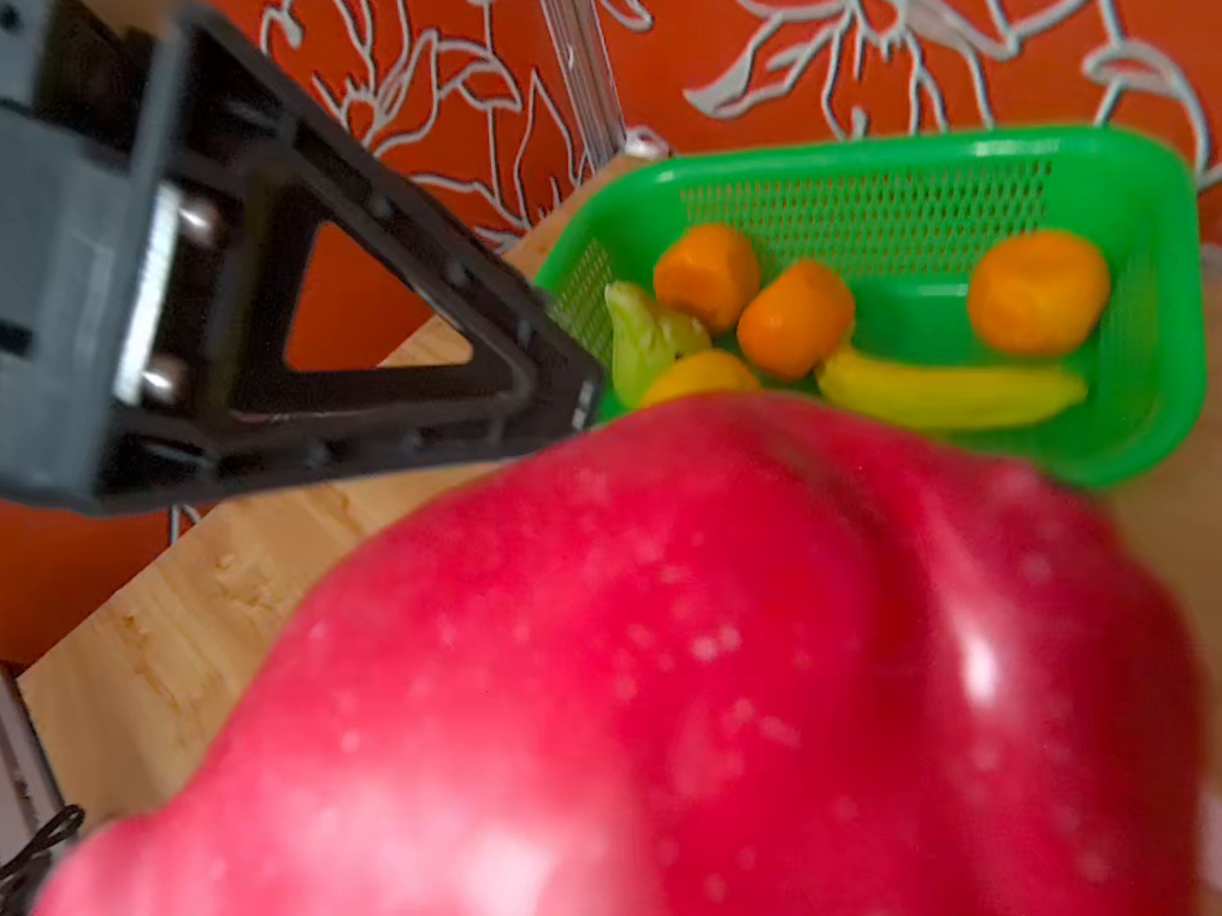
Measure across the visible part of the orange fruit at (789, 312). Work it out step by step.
Physical size ≈ 5.6 cm
Edges: (767, 288), (828, 356)
Size in the image = √((828 - 767)² + (356 - 288)²) = 91 px
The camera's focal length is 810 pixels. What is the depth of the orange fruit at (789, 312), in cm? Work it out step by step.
Depth = focal length · physical size / size in the image = 810 · 5.6 / 91 = 49.8 cm
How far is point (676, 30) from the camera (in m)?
0.73
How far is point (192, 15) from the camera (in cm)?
10.5
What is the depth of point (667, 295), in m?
0.58
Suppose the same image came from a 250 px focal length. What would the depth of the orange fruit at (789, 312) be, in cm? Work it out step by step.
Depth = focal length · physical size / size in the image = 250 · 5.6 / 91 = 15.4 cm
